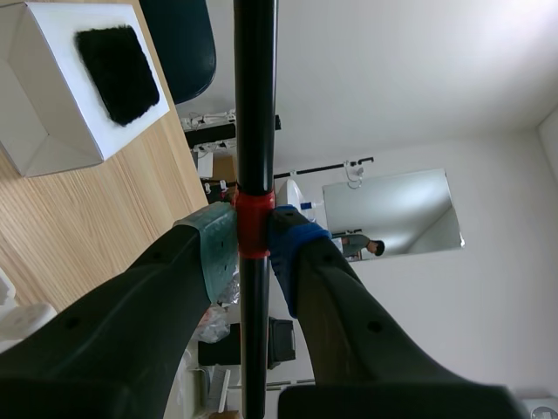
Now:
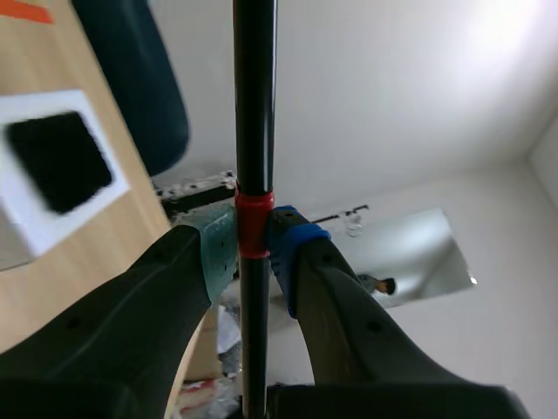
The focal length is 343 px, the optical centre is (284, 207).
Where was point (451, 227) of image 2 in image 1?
[449, 189]
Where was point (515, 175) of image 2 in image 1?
[522, 144]
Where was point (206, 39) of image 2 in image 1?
out of view
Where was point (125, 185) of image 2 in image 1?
[166, 106]
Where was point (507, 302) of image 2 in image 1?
[490, 265]
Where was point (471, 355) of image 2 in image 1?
[448, 310]
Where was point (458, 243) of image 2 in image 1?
[454, 205]
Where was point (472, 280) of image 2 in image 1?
[462, 242]
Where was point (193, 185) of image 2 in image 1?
[202, 120]
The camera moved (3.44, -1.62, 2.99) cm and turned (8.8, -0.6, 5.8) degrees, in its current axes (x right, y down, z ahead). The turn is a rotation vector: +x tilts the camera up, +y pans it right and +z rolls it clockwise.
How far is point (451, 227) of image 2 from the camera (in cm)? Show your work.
In image 1: (449, 189)
Lens distortion: small
Corrected for the turn = (449, 189) rotated by (-8.8, 0.6, -5.8) degrees = (453, 225)
Disparity in x = 453 - 451 = 2 px, too small to triangulate
Depth by eye ≈ 255.0 cm
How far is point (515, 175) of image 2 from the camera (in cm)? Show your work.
In image 1: (522, 144)
Lens distortion: small
Corrected for the turn = (522, 144) rotated by (-8.8, 0.6, -5.8) degrees = (517, 174)
Disparity in x = 517 - 515 = 2 px, too small to triangulate
Depth by eye ≈ 256.7 cm
